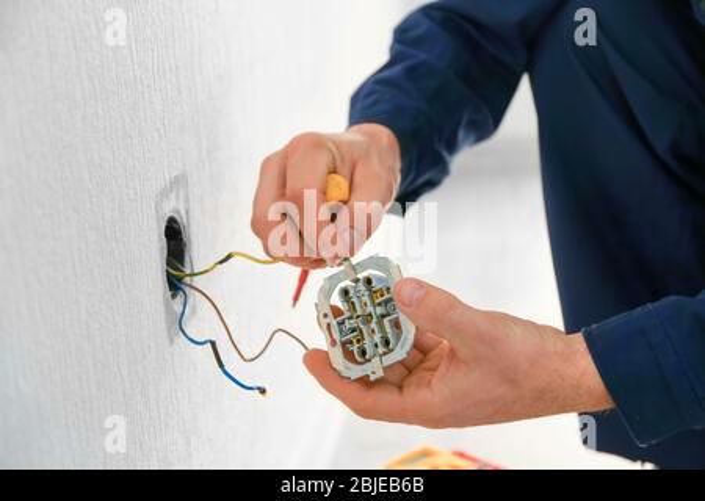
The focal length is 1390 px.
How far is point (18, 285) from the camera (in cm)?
69.6
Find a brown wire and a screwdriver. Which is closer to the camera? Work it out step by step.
Brown wire: at (231, 335), depth ≈ 92.0 cm
Screwdriver: at (331, 196), depth ≈ 81.1 cm
Comparison: 81.1 < 92.0
Closer: screwdriver
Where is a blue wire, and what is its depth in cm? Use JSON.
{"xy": [206, 342], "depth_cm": 88.8}
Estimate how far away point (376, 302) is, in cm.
80.7
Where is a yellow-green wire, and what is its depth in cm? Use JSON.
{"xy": [218, 263], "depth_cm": 83.0}
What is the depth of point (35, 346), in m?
0.714
